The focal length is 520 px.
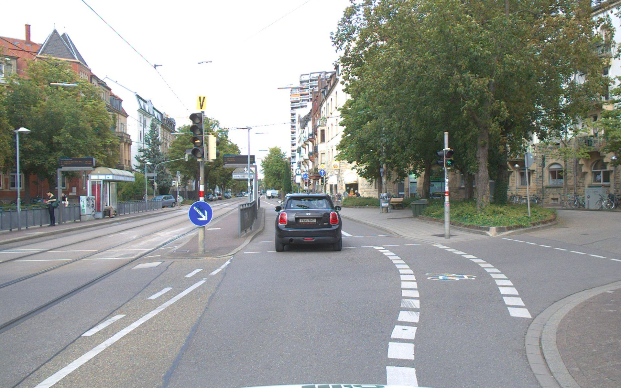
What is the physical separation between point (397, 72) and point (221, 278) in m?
14.8

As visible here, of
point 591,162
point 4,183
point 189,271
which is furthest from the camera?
point 4,183

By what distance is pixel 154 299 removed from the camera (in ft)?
24.9

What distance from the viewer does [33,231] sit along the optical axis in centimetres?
2236

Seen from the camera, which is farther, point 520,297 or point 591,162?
point 591,162

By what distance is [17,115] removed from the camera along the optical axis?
52198mm

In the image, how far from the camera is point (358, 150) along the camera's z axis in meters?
42.9

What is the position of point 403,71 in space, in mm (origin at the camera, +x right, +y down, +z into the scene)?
(3213, -4152, 19004)

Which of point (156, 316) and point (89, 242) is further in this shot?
point (89, 242)

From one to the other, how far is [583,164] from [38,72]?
53183 millimetres

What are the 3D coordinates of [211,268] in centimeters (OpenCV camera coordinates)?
(-208, 149, 1048)

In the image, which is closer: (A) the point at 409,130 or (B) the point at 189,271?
(B) the point at 189,271

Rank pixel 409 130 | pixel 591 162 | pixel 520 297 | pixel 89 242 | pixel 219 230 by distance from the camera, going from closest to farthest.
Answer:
pixel 520 297 < pixel 89 242 < pixel 219 230 < pixel 409 130 < pixel 591 162

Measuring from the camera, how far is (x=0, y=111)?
126 ft

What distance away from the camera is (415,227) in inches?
846

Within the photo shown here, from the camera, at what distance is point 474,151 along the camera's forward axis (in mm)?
22317

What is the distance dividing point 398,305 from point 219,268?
178 inches

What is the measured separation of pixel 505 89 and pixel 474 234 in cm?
746

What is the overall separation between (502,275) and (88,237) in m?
15.8

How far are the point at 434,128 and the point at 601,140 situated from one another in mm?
25674

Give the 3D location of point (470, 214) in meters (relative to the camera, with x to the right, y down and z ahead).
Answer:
(6.00, 0.89, 20.30)

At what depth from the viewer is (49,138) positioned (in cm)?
4880

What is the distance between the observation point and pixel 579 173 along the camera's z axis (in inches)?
1814
